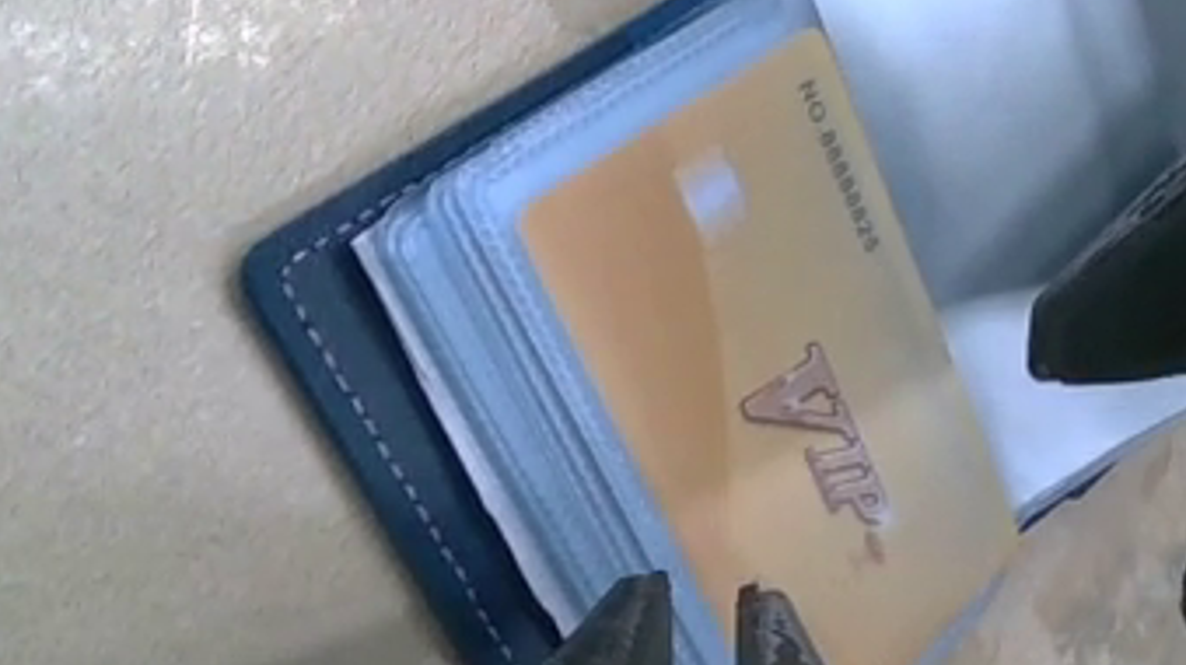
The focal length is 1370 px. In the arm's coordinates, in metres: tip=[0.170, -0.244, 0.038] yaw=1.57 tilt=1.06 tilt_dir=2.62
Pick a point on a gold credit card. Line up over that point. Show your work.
Gold credit card: pixel (732, 281)
Where the gripper would land: (671, 609)
Error right in the picture ≈ 0.016 m
Error up in the picture ≈ 0.038 m
Picture right, in the arm's axes = (cos(yaw), sin(yaw)) = (cos(1.57), sin(1.57)) = (0.001, 1.000)
Picture up, in the arm's axes = (-sin(yaw), cos(yaw)) = (-1.000, 0.001)
Move = error right * picture right + error up * picture up = 0.016 * (0.001, 1.000) + 0.038 * (-1.000, 0.001) = (-0.038, 0.016) m
Goal = tip + move = (0.170, -0.244) + (-0.038, 0.016) = (0.132, -0.228) m
Length of the move = sqrt((-0.038)^2 + 0.016^2) = 0.041 m
Lined up before the move (within 0.02 m)? 0.041 >= 0.02, so no
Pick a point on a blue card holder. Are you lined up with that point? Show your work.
Blue card holder: pixel (313, 299)
Where the gripper would land: (671, 609)
Error right in the picture ≈ -0.034 m
Error up in the picture ≈ 0.033 m
Picture right, in the arm's axes = (cos(yaw), sin(yaw)) = (cos(1.57), sin(1.57)) = (0.001, 1.000)
Picture up, in the arm's axes = (-sin(yaw), cos(yaw)) = (-1.000, 0.001)
Move = error right * picture right + error up * picture up = -0.034 * (0.001, 1.000) + 0.033 * (-1.000, 0.001) = (-0.033, -0.034) m
Goal = tip + move = (0.170, -0.244) + (-0.033, -0.034) = (0.137, -0.278) m
Length of the move = sqrt((-0.033)^2 + (-0.034)^2) = 0.047 m
Lined up (within 0.02 m)? 0.047 >= 0.02, so no
